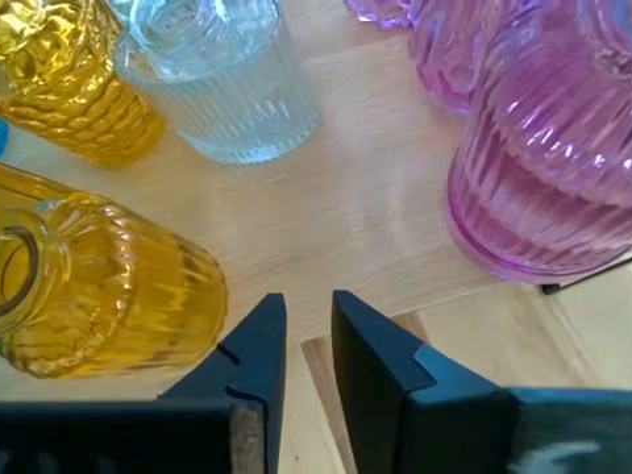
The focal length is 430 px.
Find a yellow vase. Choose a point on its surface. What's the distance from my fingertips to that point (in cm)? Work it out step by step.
Where the fingertips would meet: at (306, 310), depth ≈ 10.9 cm
Yellow vase: at (90, 291), depth ≈ 12.1 cm
Ahead = object depth − fingertip depth = 12.1 − 10.9 = 1.2 cm
Right of the fingertips ≈ -6.0 cm
Down from the fingertips ≈ -0.3 cm
Straight-line distance = √(ahead² + right² + down²) = √(1.2² + (-6.0)² + (-0.3)²) = 6.1 cm
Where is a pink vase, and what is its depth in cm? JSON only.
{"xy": [564, 177], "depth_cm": 9.2}
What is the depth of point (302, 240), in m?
0.196
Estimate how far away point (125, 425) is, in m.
0.035
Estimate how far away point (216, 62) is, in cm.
14.7
